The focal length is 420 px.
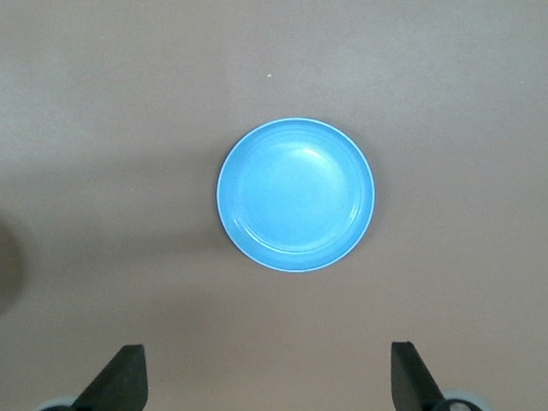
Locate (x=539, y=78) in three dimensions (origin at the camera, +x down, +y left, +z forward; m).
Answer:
(-0.158, -0.330, 0.492)

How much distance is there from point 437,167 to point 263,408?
1.387 feet

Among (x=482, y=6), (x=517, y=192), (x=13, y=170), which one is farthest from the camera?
(x=13, y=170)

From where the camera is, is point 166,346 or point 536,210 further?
point 166,346

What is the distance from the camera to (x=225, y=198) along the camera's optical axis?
532 millimetres

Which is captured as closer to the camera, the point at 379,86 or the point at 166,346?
the point at 379,86

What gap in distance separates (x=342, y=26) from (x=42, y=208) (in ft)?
1.496

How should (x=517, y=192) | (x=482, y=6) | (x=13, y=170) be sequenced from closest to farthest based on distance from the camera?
(x=482, y=6) < (x=517, y=192) < (x=13, y=170)

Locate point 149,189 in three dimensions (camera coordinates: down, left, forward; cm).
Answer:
(-2.1, 16.3, 55.6)

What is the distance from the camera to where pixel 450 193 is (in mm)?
531

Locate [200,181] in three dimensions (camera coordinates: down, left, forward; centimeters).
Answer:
(-3.2, 9.5, 54.9)

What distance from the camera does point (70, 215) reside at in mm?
570

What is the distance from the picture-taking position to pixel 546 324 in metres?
0.560

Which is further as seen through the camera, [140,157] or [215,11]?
[140,157]

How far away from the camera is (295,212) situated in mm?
541

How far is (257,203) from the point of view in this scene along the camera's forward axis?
541 millimetres

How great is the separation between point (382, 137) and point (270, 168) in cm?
14.8

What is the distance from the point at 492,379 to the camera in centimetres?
58.2

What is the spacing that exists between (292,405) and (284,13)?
53.6 cm

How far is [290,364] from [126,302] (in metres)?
0.246

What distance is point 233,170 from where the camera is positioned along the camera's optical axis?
0.527 metres

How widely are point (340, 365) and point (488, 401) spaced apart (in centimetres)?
22.5

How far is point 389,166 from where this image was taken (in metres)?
0.529
